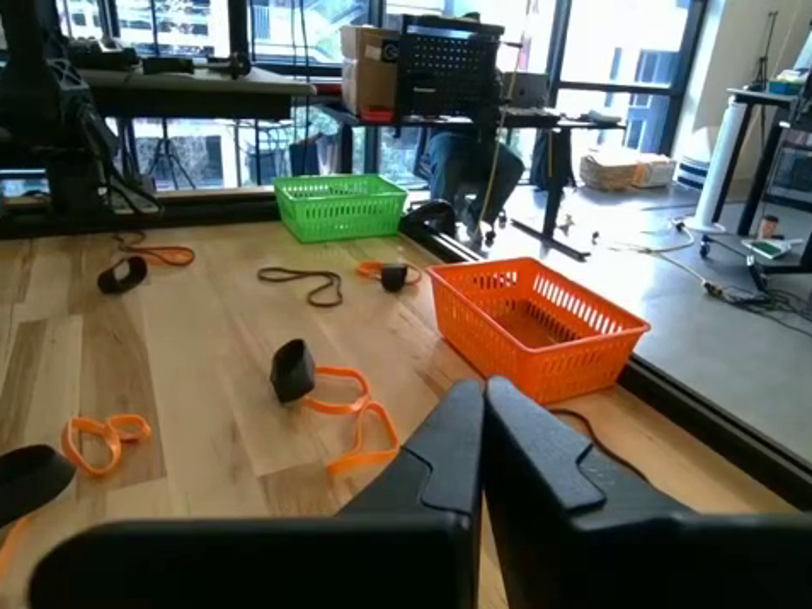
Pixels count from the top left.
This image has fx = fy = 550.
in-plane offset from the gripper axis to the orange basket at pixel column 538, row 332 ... right: 8 centimeters, then down: 14 centimeters
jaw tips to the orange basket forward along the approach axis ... 35 centimeters
